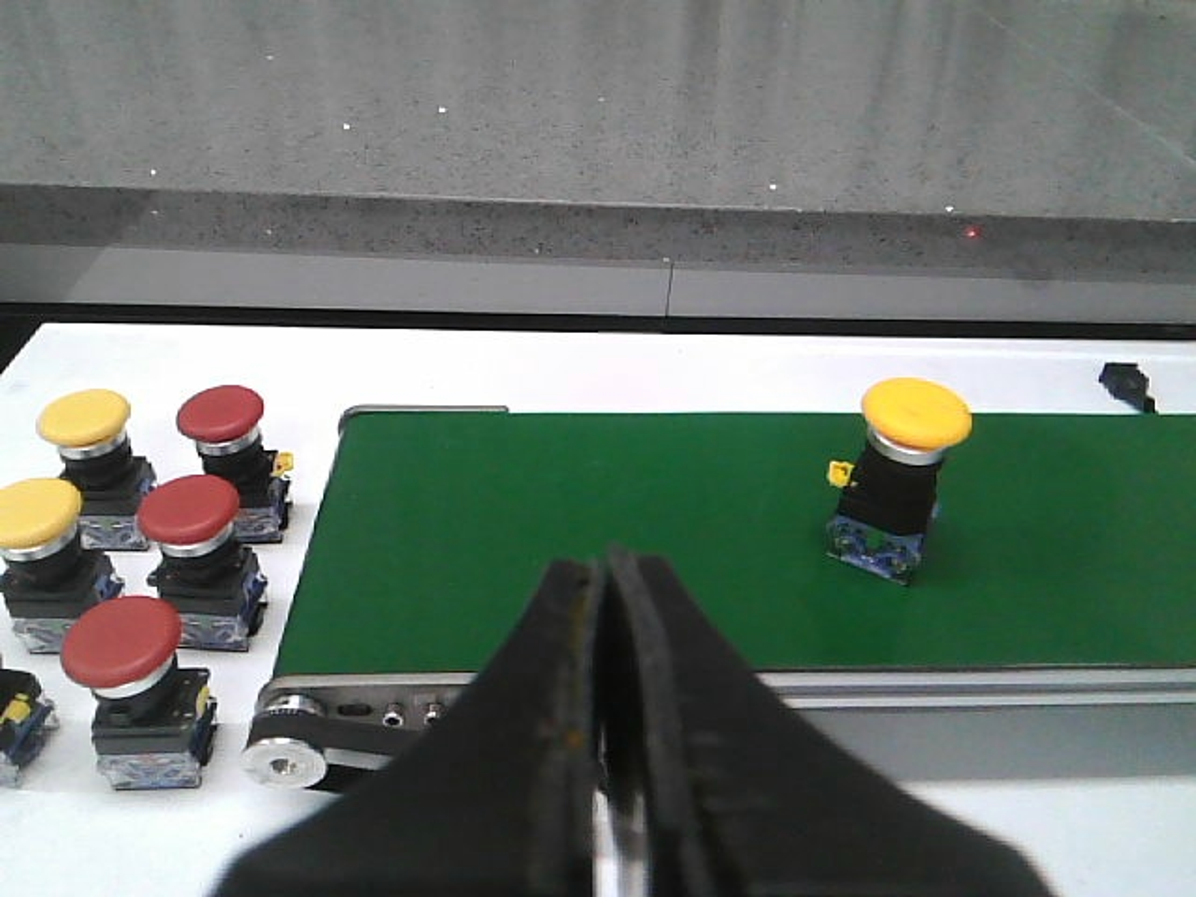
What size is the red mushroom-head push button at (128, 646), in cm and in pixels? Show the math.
Physical size ≈ 3.7 cm
Endpoints: (62, 646), (176, 646)
Size in pixels = 176 - 62 = 114 px
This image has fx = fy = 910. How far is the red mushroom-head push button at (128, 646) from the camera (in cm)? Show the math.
Distance from the camera = focal length × physical size / size in pixels = 910 × 3.7 / 114 = 29.5 cm
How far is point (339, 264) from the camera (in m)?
0.591
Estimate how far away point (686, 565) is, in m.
0.364
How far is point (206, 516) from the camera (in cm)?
36.6
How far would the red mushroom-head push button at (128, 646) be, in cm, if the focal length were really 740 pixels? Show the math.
Distance from the camera = focal length × physical size / size in pixels = 740 × 3.7 / 114 = 24.0 cm
